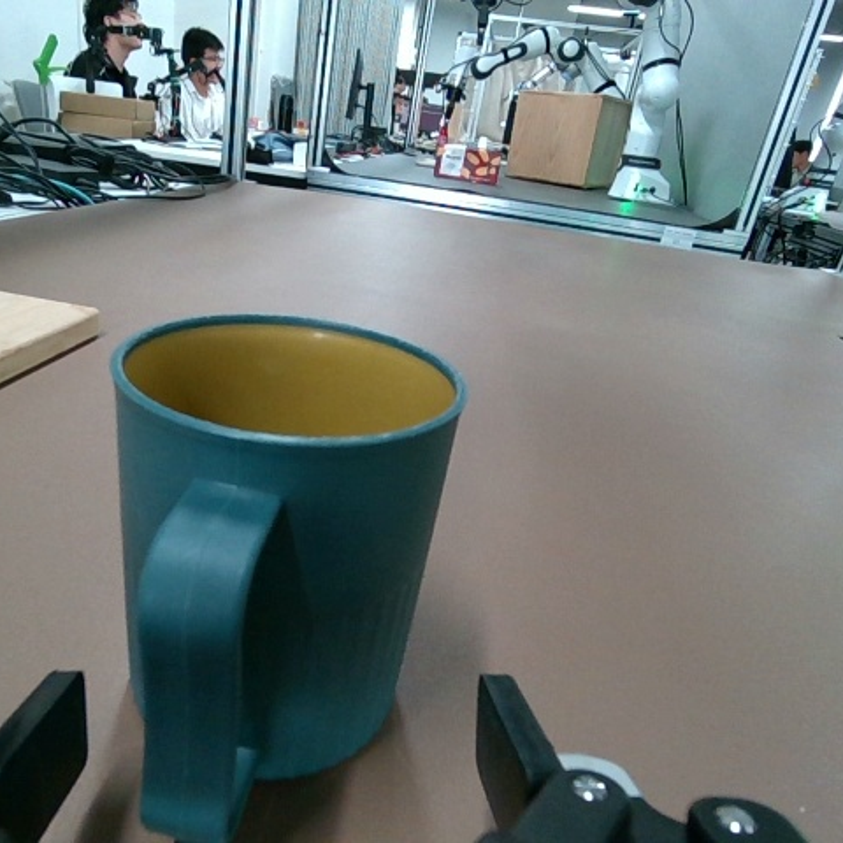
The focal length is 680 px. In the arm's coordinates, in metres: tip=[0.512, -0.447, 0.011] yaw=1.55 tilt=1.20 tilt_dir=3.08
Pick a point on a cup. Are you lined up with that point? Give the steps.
Cup: at (283, 439)
Where the gripper would land if lowered vertically: (277, 753)
Error right in the image ≈ -0.005 m
Error up in the image ≈ -0.007 m, after correcting for the viewing angle (in raw pixels, the point is above the landing spot)
Image right, in the arm's axes = (cos(yaw), sin(yaw)) = (cos(1.55), sin(1.55)) = (0.021, 1.000)
Image up, in the arm's axes = (-sin(yaw), cos(yaw)) = (-1.000, 0.021)
Move = error right × image right + error up × image up = -0.005 × (0.021, 1.000) + (-0.007) × (-1.000, 0.021) = (0.007, -0.005) m
Target = tip + move = (0.512, -0.447) + (0.007, -0.005) = (0.519, -0.452) m
Length of the move = √(0.007² + (-0.005)²) = 0.009 m
Lined up (within 0.02 m)? 0.009 < 0.02, so yes
